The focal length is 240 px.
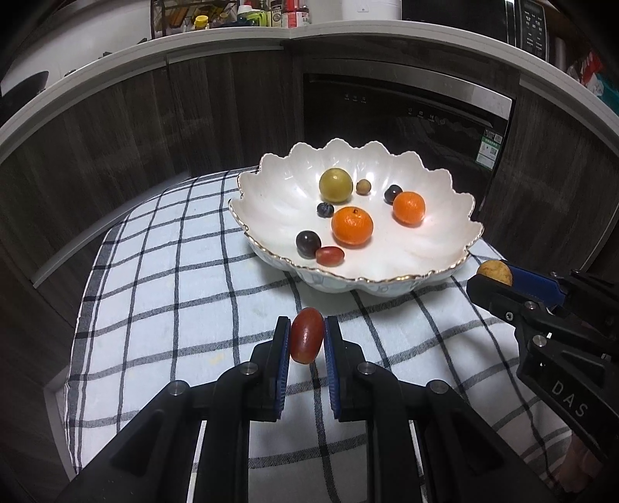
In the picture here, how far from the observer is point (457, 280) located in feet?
0.769

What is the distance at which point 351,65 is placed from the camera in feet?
1.508

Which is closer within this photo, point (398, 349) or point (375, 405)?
point (375, 405)

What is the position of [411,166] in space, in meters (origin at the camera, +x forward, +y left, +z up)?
(0.316, -0.162, 0.148)

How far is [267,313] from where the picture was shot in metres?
0.220

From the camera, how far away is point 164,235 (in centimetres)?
30.0

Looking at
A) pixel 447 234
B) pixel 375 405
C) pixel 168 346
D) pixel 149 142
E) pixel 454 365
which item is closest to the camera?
pixel 375 405

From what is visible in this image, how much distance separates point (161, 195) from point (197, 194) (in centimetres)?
8.9

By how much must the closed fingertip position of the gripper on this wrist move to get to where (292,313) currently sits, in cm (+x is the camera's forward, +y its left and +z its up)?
(9.1, 1.2, -1.2)

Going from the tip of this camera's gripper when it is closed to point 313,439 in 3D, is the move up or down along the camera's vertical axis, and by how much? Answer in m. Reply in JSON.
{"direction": "down", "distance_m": 0.095}

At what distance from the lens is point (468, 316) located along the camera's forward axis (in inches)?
7.95

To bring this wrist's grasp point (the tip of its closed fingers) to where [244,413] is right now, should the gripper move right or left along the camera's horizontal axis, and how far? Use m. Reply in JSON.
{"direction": "left", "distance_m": 0.018}

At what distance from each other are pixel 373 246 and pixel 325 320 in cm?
17.2

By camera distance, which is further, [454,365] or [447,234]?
[447,234]

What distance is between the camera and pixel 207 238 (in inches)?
11.59

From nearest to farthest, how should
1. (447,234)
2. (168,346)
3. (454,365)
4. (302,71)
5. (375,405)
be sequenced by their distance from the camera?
(375,405) → (454,365) → (168,346) → (447,234) → (302,71)

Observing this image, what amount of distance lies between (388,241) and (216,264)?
20.6 cm

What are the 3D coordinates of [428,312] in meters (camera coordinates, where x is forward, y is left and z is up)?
(0.213, -0.123, -0.049)

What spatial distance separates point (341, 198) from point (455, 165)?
35.3cm

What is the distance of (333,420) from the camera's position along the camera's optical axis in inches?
5.95

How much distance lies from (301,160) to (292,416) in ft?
1.087

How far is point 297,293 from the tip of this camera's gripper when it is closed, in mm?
106

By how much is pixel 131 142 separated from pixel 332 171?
501 mm

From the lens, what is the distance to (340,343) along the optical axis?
9.6cm

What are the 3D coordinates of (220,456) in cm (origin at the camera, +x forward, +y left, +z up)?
(4.1, 2.1, -4.7)

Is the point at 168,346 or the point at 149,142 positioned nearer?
the point at 168,346

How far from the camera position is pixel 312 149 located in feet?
1.133
